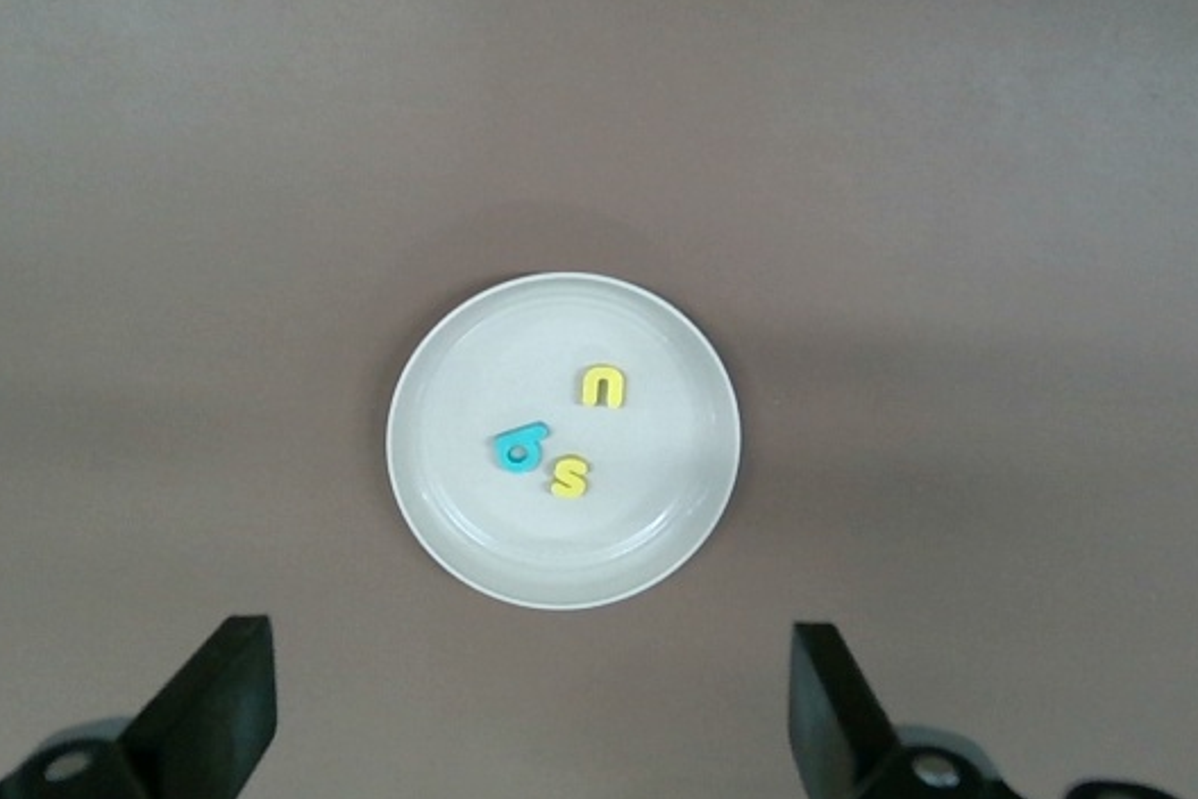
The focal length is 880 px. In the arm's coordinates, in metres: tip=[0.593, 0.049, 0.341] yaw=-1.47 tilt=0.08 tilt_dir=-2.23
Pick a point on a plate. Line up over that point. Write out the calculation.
Plate: pixel (563, 425)
Spot straight below the gripper: (539, 327)
Error right in the image ~ 0.012 m
Error up in the image ~ -0.059 m
Image right, in the arm's axes = (cos(yaw), sin(yaw)) = (cos(-1.47), sin(-1.47)) = (0.101, -0.995)
Image up, in the arm's axes = (-sin(yaw), cos(yaw)) = (0.995, 0.101)
Move = error right * image right + error up * image up = 0.012 * (0.101, -0.995) + (-0.059) * (0.995, 0.101) = (-0.057, -0.018) m
Goal = tip + move = (0.593, 0.049) + (-0.057, -0.018) = (0.536, 0.031) m
Length of the move = sqrt((-0.057)**2 + (-0.018)**2) = 0.060 m
Lined up to begin with (within 0.02 m)? 0.060 >= 0.02, so no
